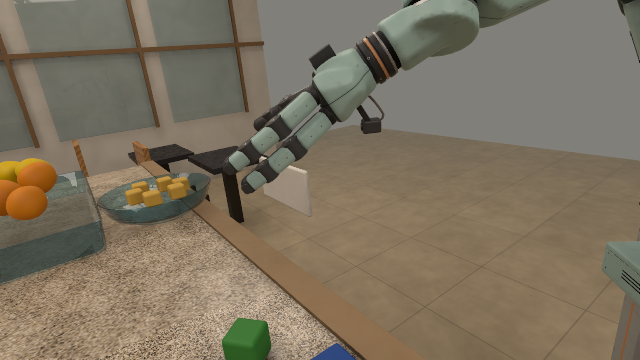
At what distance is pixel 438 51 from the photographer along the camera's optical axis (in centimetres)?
44.1

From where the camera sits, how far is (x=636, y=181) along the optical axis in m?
3.51

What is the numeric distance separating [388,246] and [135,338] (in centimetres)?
227.5

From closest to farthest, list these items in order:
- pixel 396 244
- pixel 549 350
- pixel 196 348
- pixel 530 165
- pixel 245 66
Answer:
pixel 196 348, pixel 549 350, pixel 396 244, pixel 530 165, pixel 245 66

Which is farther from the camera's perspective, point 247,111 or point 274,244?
point 247,111

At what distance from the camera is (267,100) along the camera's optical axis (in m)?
5.15

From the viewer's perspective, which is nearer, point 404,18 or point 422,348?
point 404,18

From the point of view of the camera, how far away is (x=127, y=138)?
13.697ft

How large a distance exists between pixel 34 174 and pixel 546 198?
3771 millimetres

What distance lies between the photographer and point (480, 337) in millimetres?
1807

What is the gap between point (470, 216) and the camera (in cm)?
310.9

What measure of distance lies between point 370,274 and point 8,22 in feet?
13.41

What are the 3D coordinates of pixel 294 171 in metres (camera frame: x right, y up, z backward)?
(-0.078, 0.026, -1.081)

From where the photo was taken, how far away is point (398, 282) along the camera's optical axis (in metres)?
2.30

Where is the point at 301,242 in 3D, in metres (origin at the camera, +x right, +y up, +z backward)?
(-0.155, -0.522, -2.938)

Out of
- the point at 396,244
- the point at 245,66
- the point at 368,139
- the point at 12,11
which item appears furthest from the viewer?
the point at 368,139

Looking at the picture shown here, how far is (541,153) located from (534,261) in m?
2.86

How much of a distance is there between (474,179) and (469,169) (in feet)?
1.22

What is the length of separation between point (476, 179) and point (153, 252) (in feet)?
12.23

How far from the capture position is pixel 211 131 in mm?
4755

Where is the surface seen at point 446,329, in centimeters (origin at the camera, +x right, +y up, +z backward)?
(67.6, -79.9, -187.9)

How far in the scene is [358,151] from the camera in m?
5.63

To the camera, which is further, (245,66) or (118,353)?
(245,66)
